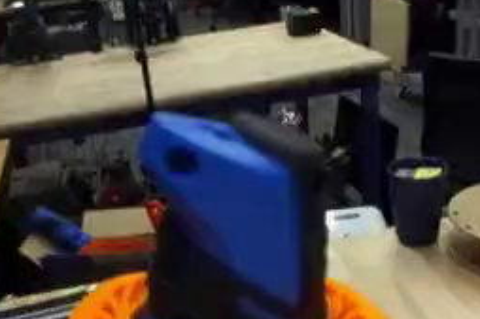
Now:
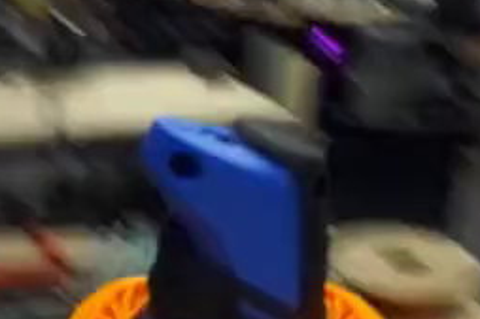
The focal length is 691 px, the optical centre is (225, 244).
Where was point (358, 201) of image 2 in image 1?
[463, 144]
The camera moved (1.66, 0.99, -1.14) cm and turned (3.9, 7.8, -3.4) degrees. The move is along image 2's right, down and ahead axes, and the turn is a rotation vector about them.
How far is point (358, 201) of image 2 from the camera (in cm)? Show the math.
Match in image 1: (463, 144)
Lens distortion: small
Without the rotation = (463, 144) rotated by (-3.9, -7.8, 3.4) degrees = (365, 205)
Shift in x = 365 − 358 = 7 px, too small to triangulate
Depth ≈ 179.3 cm
